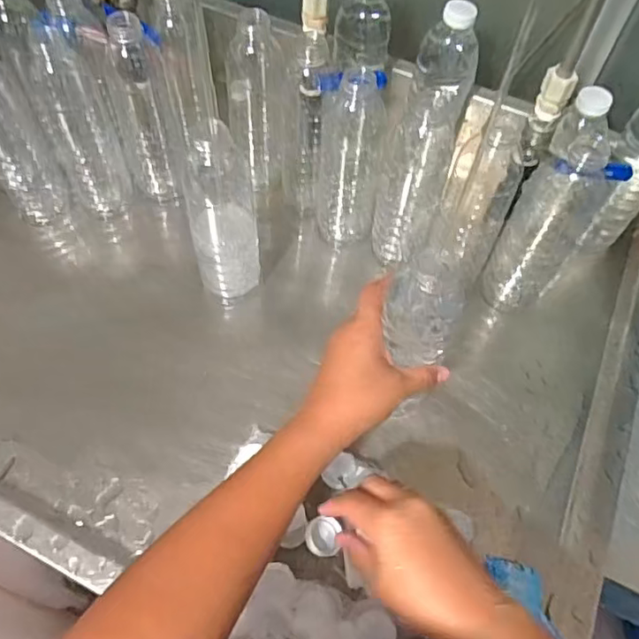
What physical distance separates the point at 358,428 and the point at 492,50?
1.708ft

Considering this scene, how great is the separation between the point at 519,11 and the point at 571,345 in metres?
0.39

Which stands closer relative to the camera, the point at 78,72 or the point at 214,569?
the point at 214,569

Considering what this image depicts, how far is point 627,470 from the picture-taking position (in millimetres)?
536

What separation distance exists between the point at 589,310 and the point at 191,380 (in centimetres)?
42.6

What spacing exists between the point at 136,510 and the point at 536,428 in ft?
1.22

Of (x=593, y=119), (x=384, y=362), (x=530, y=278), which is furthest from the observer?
(x=530, y=278)

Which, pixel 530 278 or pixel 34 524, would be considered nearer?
pixel 34 524

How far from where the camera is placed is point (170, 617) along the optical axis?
0.32 metres

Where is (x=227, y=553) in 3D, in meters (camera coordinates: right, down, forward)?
(-0.055, 0.141, 0.348)

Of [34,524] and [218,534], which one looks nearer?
[218,534]

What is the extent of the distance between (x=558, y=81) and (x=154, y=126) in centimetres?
39.8

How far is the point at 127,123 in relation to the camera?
0.61 meters

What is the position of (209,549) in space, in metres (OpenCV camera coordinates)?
(-0.065, 0.137, 0.345)

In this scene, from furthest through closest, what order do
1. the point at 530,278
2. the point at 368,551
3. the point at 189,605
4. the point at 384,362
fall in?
the point at 530,278
the point at 384,362
the point at 368,551
the point at 189,605

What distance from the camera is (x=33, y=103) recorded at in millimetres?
583

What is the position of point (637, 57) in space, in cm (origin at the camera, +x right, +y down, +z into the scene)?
(32.8, -27.0, 59.5)

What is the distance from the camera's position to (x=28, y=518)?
48.2 centimetres

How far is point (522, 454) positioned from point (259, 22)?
0.47 metres

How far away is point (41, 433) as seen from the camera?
0.53 metres

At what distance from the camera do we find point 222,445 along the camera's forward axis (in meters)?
0.53

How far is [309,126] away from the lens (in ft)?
1.99

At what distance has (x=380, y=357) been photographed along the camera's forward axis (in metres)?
0.44
